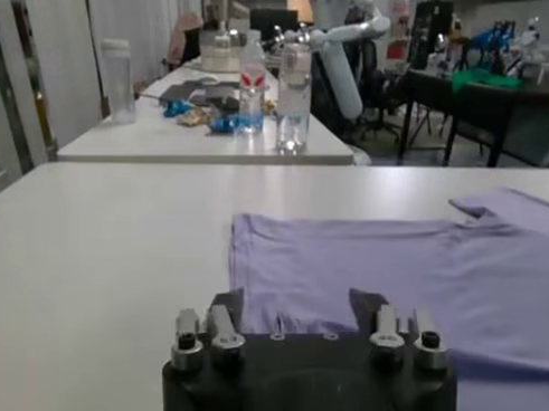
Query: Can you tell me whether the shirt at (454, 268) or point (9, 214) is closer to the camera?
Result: shirt at (454, 268)
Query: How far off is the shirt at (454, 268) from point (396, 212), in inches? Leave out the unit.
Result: 5.5
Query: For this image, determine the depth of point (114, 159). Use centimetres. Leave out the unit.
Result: 71.1
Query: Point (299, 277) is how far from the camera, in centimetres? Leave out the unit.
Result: 37.6
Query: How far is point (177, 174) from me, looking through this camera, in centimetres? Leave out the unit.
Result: 62.4
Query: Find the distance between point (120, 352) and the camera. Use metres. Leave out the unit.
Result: 0.280
